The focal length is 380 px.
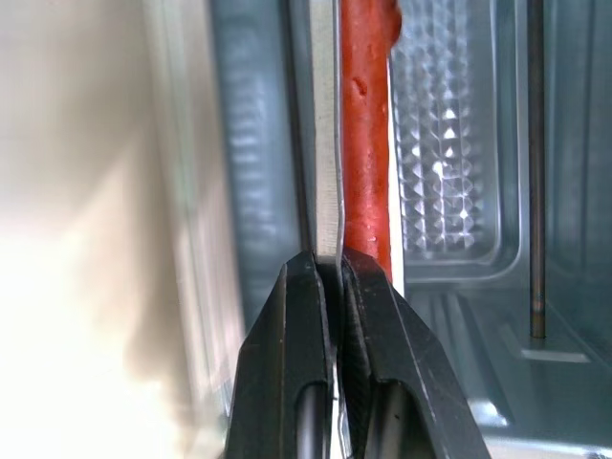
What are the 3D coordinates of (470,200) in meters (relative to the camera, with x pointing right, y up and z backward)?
(0.135, 0.023, -0.297)

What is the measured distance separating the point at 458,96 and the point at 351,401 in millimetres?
281

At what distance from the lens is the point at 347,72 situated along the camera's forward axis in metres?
0.091

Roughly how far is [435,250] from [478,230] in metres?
0.036

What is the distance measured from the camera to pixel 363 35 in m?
0.092

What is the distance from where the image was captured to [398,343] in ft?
0.205

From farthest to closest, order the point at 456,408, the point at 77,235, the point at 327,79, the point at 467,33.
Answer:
the point at 467,33, the point at 77,235, the point at 327,79, the point at 456,408

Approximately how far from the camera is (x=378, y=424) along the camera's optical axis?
61 mm

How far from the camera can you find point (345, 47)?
3.59 inches

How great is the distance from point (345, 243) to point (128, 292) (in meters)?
0.126

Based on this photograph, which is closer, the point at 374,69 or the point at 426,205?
the point at 374,69

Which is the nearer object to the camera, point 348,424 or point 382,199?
point 348,424

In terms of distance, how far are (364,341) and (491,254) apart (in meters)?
0.276

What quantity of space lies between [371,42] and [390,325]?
0.068m

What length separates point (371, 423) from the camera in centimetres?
6.1

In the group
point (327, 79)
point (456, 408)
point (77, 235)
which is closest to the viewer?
point (456, 408)

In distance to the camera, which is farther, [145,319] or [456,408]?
[145,319]

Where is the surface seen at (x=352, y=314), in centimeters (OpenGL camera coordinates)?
(0.9, -1.5, -6.9)

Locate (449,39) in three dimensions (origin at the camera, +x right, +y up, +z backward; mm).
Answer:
(113, 143, -282)

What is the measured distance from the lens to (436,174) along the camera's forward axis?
0.975ft

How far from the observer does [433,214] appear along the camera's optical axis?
303 millimetres

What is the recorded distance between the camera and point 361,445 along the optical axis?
6.5 centimetres
